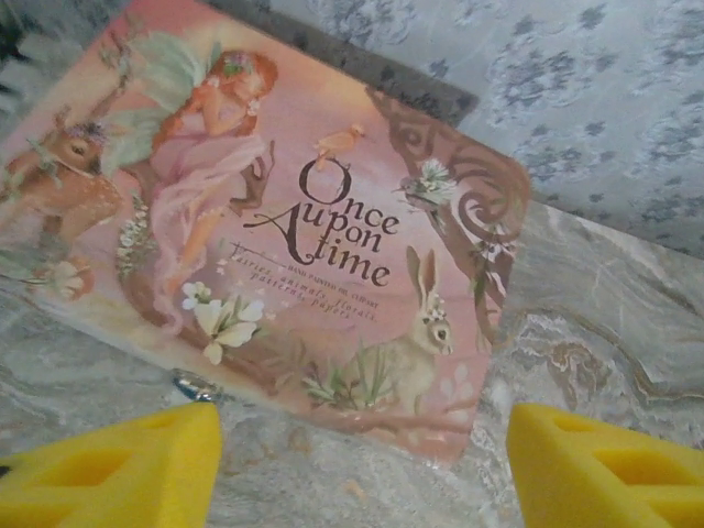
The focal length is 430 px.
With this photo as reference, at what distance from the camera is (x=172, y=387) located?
0.251 meters

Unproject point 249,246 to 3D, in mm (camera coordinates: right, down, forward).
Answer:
(-50, -8, 201)

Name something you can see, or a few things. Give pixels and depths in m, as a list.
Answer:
- pink storybook-print box [308,220]: 0.212 m

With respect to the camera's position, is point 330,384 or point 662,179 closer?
point 330,384

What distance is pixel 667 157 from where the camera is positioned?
0.306m

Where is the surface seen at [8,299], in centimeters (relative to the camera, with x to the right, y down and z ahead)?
(-20.0, 2.0, 24.5)

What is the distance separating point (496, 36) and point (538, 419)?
0.241 m

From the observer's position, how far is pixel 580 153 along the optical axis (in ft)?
1.049

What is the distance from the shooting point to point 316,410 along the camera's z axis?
0.185 m

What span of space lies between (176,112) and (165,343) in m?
0.113

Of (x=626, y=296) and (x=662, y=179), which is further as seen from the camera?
(x=626, y=296)

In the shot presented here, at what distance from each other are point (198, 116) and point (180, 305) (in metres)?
0.096

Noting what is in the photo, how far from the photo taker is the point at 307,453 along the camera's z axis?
257 mm

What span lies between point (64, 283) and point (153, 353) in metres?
0.047

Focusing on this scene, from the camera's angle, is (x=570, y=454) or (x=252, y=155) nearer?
(x=570, y=454)

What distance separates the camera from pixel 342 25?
0.265 metres

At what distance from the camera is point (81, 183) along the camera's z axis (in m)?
0.190

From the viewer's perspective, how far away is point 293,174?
21.7 centimetres
